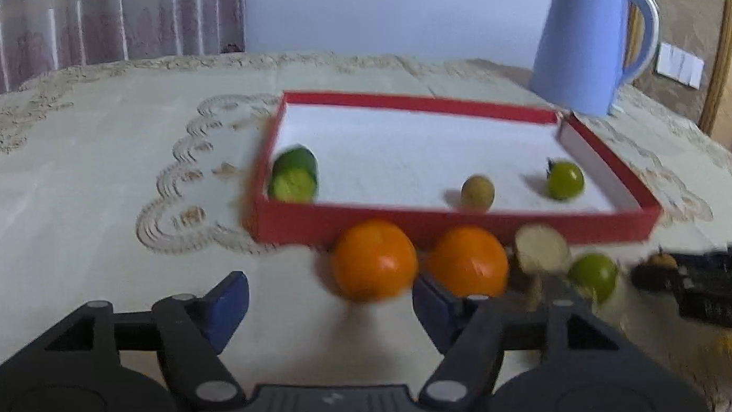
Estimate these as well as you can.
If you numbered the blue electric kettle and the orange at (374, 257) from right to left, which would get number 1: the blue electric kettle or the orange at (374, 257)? The blue electric kettle
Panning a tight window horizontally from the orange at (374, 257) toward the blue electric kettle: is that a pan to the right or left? Right
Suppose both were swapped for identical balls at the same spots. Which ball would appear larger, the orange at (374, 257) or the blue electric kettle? The orange
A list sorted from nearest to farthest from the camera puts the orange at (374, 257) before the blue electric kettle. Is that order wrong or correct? Correct
